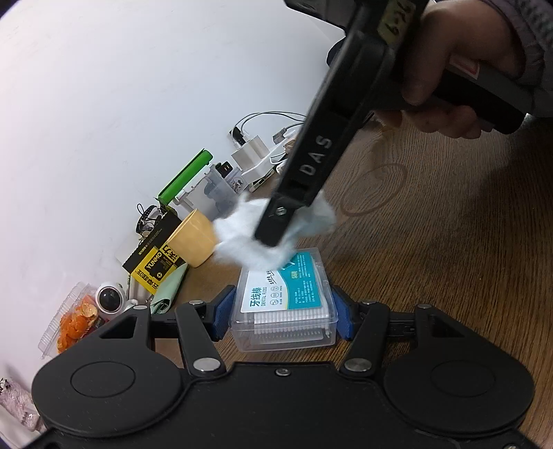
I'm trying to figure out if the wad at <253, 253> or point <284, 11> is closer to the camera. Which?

the wad at <253, 253>

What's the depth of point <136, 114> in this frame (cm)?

roughly 62.7 cm

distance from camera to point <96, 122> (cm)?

roughly 56.2 cm

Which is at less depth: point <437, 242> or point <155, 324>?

point <155, 324>

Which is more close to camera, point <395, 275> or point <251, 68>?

point <395, 275>

